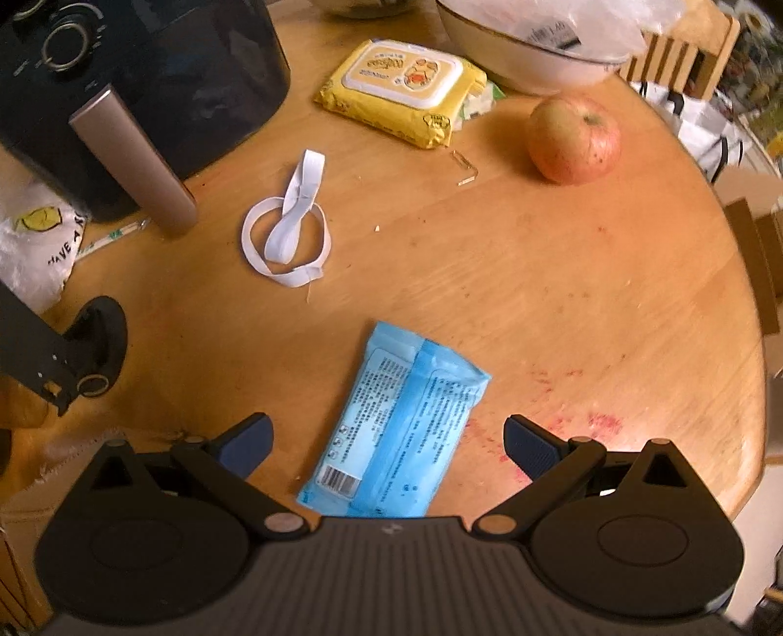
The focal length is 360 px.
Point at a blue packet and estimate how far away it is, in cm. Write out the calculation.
Position in the image: (384, 462)
Edge pixels: (343, 412), (450, 460)
Apparent size = √((450 - 343)² + (460 - 412)²) = 117 px
Actual size ≈ 6.8 cm
Depth = focal length · actual size / apparent size = 360 · 6.8 / 117 = 20.9 cm
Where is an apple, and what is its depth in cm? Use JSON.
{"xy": [572, 138], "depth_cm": 19.4}
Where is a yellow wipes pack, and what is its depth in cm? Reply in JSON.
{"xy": [409, 91], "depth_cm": 22.9}
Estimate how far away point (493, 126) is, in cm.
26.7
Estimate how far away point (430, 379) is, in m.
0.208
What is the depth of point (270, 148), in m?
0.270
